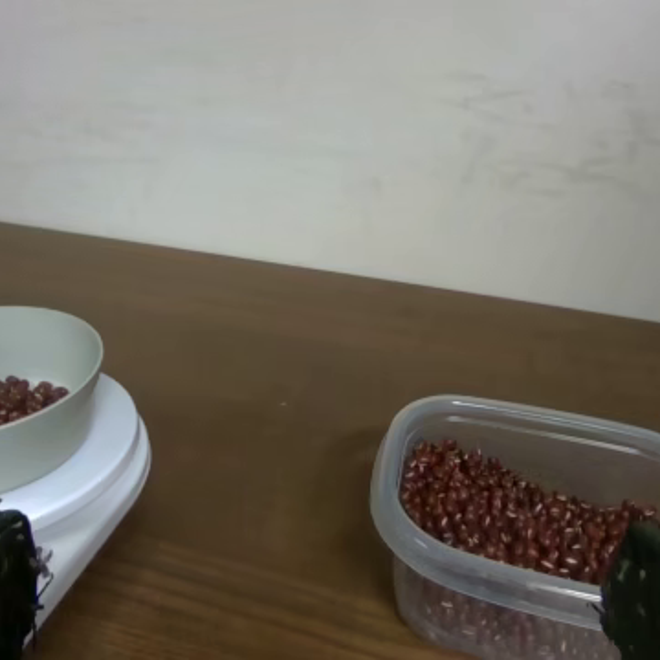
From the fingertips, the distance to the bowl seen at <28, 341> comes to 0.30 metres.
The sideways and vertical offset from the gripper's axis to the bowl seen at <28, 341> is 0.18 metres left and 0.08 metres down.
